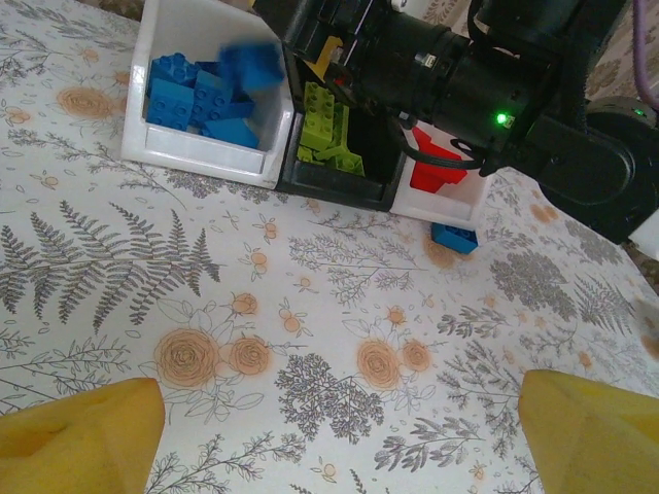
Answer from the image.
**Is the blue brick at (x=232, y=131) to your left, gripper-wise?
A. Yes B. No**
A. Yes

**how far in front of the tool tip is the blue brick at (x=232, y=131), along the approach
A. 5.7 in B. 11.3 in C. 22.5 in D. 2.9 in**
B. 11.3 in

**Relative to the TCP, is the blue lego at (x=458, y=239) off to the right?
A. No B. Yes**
B. Yes

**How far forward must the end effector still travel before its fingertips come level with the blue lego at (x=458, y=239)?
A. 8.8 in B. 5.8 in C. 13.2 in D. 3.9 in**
C. 13.2 in

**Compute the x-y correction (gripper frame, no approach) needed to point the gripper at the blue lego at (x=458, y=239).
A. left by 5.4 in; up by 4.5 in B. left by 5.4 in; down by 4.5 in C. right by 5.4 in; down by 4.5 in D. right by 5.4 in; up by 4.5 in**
C. right by 5.4 in; down by 4.5 in

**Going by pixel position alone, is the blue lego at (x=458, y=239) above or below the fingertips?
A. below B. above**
B. above

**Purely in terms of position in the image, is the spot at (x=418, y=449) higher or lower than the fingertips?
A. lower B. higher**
A. lower

